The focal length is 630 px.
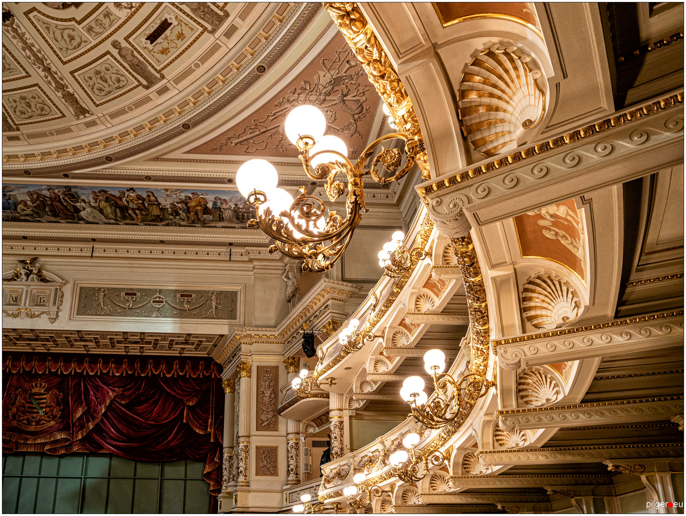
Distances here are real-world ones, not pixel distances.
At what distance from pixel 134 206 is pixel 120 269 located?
157cm

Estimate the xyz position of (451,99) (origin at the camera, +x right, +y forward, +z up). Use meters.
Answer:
(0.50, 2.88, 0.73)

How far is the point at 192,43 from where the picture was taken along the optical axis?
12242mm

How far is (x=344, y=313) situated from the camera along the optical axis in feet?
40.7

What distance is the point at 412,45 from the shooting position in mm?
2721

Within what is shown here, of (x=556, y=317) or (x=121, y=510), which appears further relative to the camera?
(x=121, y=510)

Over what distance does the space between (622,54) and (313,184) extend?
38.6 feet

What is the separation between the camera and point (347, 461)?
9.61 meters

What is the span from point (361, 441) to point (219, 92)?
288 inches

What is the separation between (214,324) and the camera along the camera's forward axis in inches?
579

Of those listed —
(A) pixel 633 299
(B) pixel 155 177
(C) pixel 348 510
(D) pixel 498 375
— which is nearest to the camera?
(A) pixel 633 299

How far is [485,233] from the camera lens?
358 cm

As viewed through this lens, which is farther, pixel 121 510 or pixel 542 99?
pixel 121 510

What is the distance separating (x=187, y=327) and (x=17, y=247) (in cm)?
426

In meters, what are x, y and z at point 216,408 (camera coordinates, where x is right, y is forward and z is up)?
(-3.29, 16.27, -3.89)

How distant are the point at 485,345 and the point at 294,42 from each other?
8.24 m

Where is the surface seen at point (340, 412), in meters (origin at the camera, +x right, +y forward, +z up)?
(-0.05, 11.33, -2.79)

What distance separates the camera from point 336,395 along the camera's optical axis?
37.5 ft

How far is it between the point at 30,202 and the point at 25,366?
437 centimetres

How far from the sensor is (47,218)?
46.8ft

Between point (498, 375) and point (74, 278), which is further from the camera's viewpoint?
point (74, 278)

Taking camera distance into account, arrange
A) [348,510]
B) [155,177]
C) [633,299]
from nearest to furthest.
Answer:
[633,299] < [348,510] < [155,177]

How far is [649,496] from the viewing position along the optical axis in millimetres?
6074
